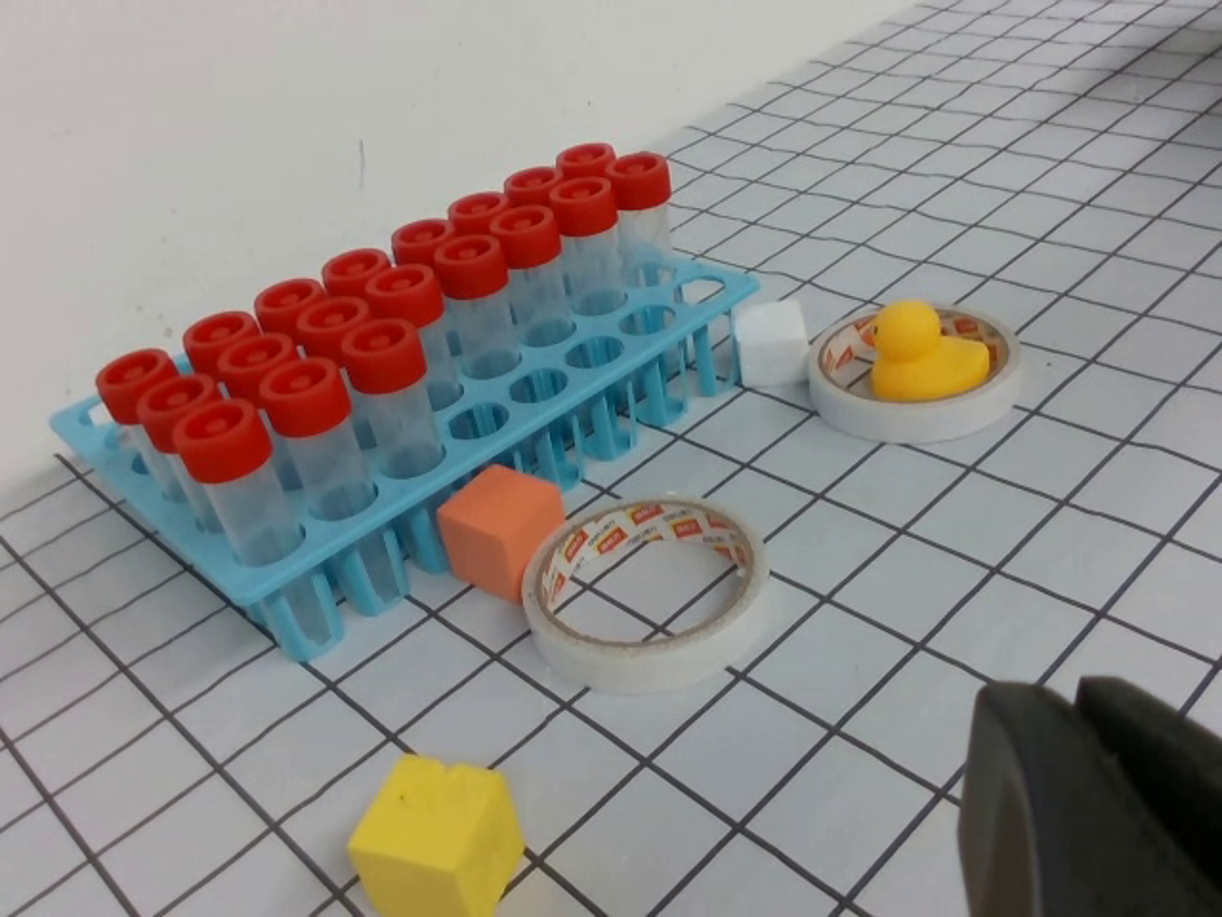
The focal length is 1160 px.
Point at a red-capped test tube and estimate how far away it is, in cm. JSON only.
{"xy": [527, 234], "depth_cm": 47.9}
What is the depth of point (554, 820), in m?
0.36
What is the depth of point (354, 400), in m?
0.45
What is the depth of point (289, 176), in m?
0.65
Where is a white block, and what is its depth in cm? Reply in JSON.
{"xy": [770, 329], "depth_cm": 54.6}
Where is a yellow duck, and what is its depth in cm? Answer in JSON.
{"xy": [923, 363], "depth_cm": 50.4}
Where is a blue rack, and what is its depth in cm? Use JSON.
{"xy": [575, 400], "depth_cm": 47.8}
